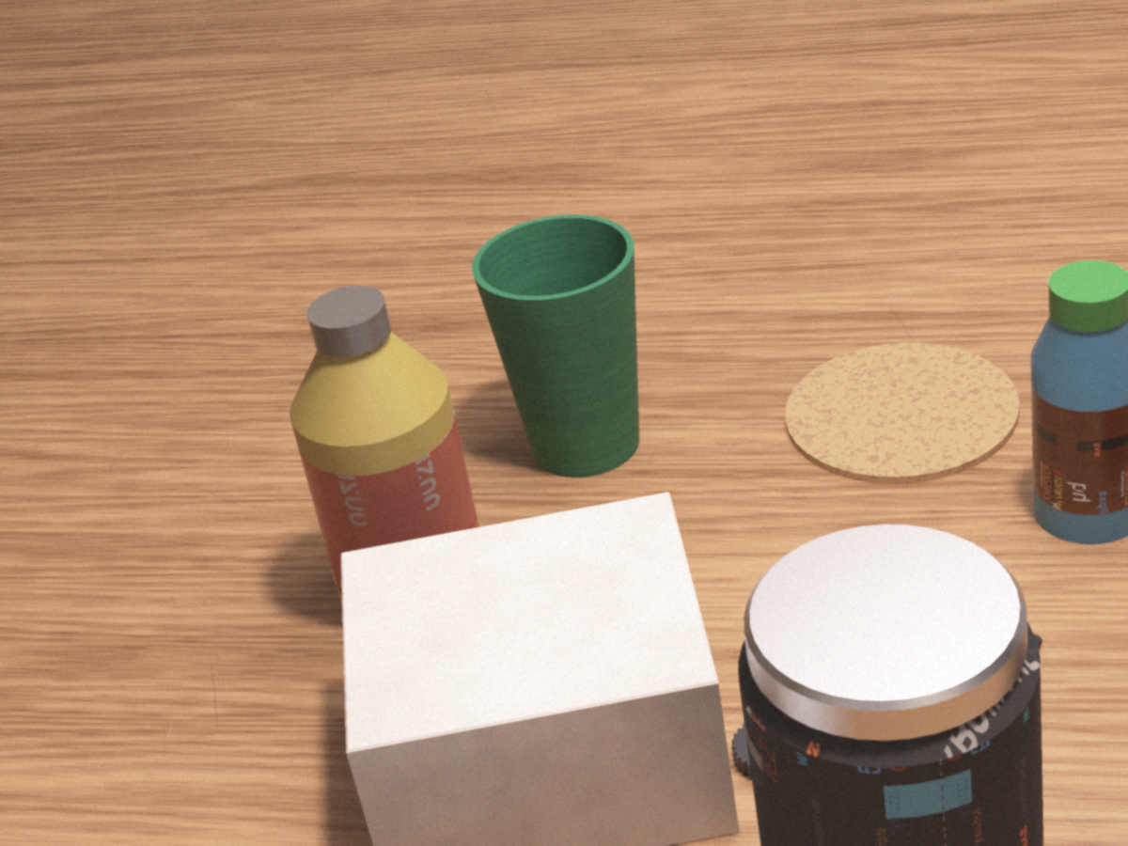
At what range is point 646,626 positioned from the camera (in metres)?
0.688

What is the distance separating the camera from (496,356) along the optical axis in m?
0.976

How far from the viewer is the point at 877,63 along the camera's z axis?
117.5 centimetres

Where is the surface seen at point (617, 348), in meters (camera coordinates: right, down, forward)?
(0.022, -0.032, 0.849)

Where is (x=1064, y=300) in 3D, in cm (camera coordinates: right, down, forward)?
(18.6, -4.6, 74.6)

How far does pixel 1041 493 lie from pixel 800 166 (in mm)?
337

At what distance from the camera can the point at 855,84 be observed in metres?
1.157

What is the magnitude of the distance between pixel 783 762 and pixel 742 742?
0.155 m

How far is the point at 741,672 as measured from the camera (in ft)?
1.935

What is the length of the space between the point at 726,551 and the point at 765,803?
0.787 ft

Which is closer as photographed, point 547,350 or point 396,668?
point 396,668

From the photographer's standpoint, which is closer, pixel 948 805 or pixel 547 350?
pixel 948 805

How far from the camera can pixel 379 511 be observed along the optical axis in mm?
776

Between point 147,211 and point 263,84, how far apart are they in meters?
0.162

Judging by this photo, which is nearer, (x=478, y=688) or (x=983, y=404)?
(x=478, y=688)

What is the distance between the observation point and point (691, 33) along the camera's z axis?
4.093 ft

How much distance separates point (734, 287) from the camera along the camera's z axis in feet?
3.267

